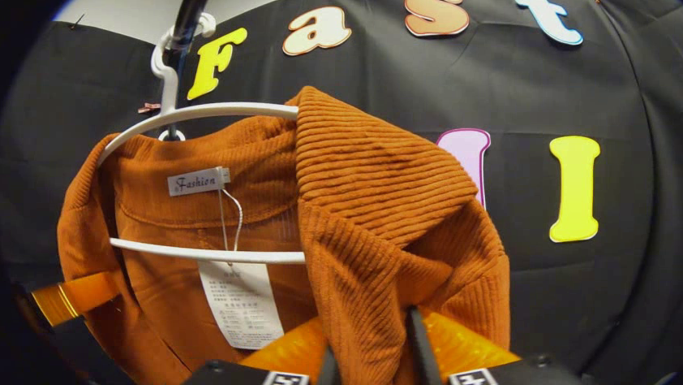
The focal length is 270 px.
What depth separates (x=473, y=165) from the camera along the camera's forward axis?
501 millimetres

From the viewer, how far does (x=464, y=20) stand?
0.501 metres

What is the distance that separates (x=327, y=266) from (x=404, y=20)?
76.8 centimetres

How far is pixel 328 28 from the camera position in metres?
0.640

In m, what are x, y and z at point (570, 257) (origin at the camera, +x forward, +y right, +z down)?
(0.397, 0.512, 0.173)

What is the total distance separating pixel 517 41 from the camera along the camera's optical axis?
452mm

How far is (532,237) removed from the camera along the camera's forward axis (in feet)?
1.443

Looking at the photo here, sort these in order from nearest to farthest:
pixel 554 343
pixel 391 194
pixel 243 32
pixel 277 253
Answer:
pixel 391 194 < pixel 277 253 < pixel 554 343 < pixel 243 32

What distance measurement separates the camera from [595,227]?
37.5 cm

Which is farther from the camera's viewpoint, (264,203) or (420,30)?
(420,30)

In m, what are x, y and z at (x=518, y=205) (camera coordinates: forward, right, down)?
(0.458, 0.376, 0.032)

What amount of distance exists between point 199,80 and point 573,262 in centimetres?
133.1

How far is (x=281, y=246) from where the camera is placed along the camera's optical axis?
14.2 centimetres

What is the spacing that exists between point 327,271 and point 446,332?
0.210ft

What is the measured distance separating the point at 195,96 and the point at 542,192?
112.3 cm

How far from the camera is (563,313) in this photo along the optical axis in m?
0.383

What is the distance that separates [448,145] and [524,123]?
0.653 ft

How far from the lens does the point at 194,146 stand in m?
0.154

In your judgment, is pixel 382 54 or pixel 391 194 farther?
pixel 382 54

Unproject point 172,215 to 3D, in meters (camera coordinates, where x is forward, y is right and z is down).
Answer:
(0.154, -0.121, 0.018)

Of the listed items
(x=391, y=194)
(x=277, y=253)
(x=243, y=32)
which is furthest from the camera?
(x=243, y=32)

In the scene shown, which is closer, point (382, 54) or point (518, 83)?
point (518, 83)

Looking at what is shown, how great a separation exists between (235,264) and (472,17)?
2.663ft
